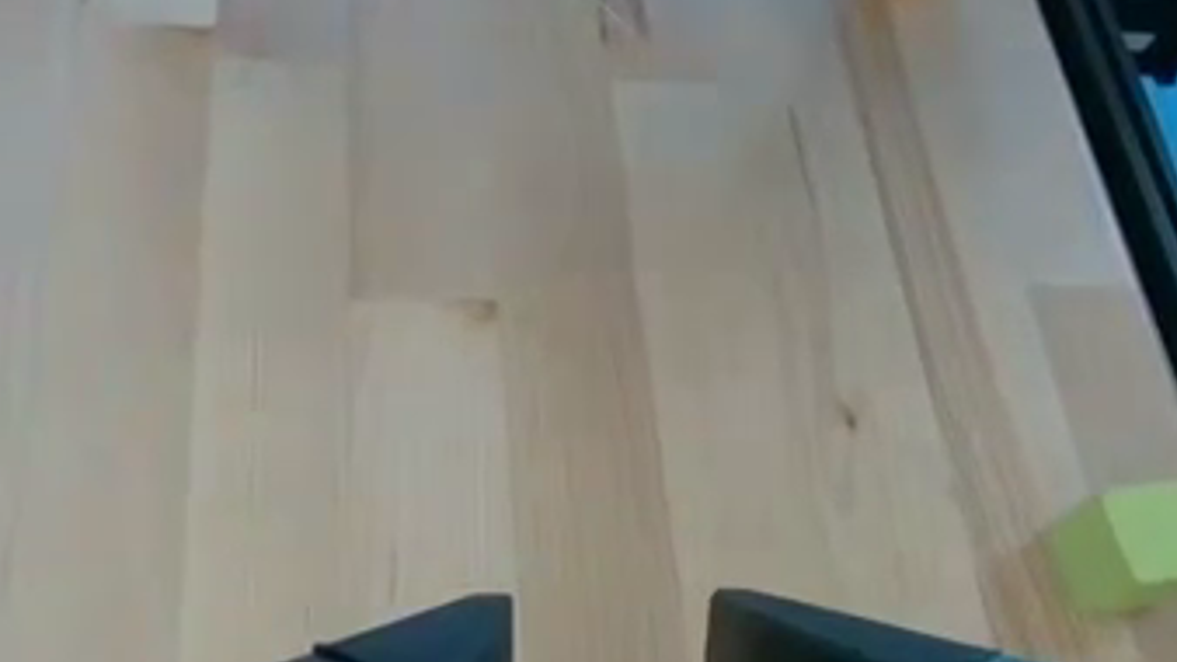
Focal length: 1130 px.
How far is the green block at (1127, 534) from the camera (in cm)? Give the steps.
Physical size ≈ 3.4 cm
Edges: (1109, 491), (1155, 600)
Size in pixels = √((1155 − 1109)² + (600 − 491)²) = 118 px
Depth = focal length × physical size / size in pixels = 1130 × 3.4 / 118 = 32.6 cm
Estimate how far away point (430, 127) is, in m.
0.40
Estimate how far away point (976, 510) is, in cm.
35.8
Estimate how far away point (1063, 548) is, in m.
0.35
